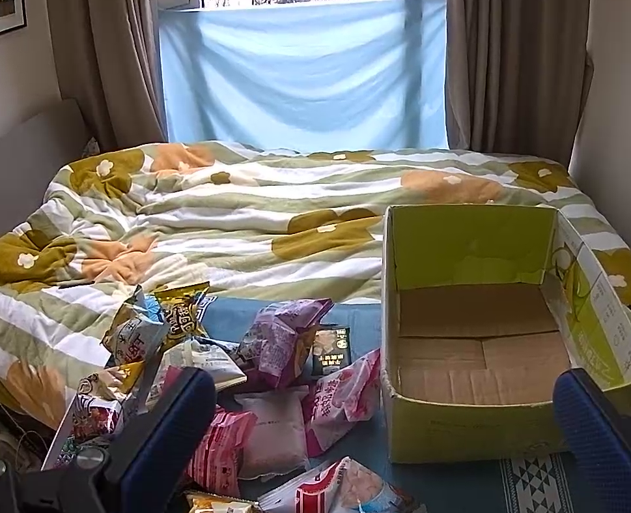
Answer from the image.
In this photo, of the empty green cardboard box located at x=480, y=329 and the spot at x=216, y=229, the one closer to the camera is the empty green cardboard box located at x=480, y=329.
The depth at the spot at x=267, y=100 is 156 centimeters.
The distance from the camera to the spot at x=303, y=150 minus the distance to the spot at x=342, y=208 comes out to 58 centimeters.
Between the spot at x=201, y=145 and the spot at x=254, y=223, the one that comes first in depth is the spot at x=254, y=223.
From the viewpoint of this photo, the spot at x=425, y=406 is 27 centimeters away.
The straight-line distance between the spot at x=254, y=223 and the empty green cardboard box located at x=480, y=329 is 73 centimeters.
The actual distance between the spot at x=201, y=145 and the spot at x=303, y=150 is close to 45 centimeters.
